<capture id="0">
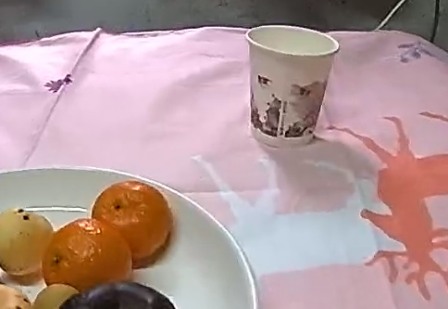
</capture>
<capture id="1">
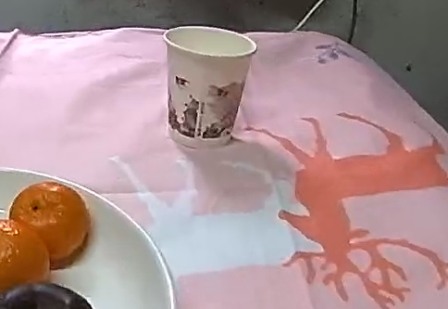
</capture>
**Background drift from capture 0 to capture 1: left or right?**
left

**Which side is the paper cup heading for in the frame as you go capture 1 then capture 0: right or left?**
right

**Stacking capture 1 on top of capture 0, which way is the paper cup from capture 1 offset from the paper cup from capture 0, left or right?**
left

